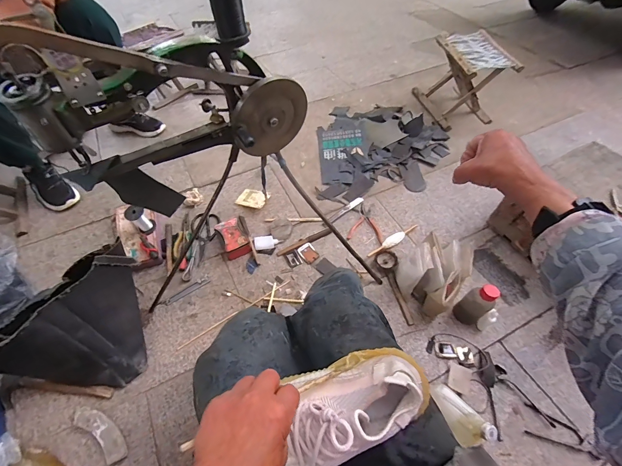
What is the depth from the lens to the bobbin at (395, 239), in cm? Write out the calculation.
Edges: (366, 255), (417, 226)
Physical size across the line of sight ≈ 19.3 cm
Size in the image = √((417 − 366)² + (255 − 226)²) = 59 px
Focal length ≈ 310 px
Depth = focal length × physical size / size in the image = 310 × 19.3 / 59 = 101.4 cm
